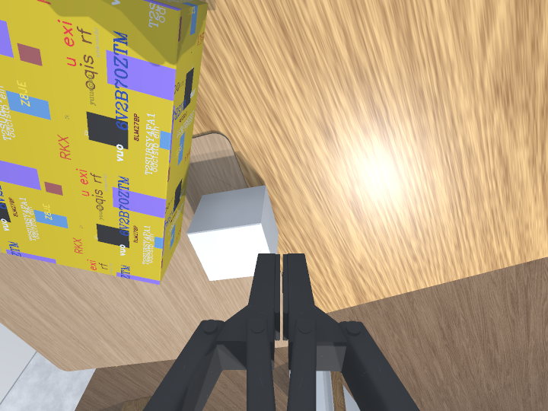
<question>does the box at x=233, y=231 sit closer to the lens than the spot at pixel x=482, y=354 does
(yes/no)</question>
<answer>Yes.</answer>
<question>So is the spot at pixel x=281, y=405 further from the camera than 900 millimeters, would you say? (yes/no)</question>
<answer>Yes.</answer>
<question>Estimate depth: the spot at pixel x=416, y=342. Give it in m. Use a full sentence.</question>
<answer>The depth of the spot at pixel x=416, y=342 is 1.564 meters.</answer>
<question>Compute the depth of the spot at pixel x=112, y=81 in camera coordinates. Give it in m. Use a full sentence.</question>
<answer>From the lens, the spot at pixel x=112, y=81 is about 0.180 meters away.</answer>
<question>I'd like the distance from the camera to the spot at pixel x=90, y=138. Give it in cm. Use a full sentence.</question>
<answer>From where the picture was taken, the spot at pixel x=90, y=138 is about 20.1 centimeters away.</answer>
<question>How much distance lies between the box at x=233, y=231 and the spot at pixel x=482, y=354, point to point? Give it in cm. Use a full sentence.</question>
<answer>In the real scene, the box at x=233, y=231 and the spot at pixel x=482, y=354 are separated by 188.7 centimeters, point to point.</answer>
